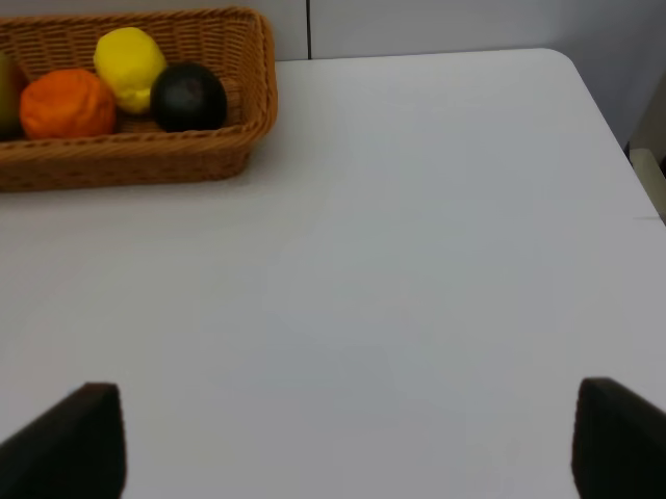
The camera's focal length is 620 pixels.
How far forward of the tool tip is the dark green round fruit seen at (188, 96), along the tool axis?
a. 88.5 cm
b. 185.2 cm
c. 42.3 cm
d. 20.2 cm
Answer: c
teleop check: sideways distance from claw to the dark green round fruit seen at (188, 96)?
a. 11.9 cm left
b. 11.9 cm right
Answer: a
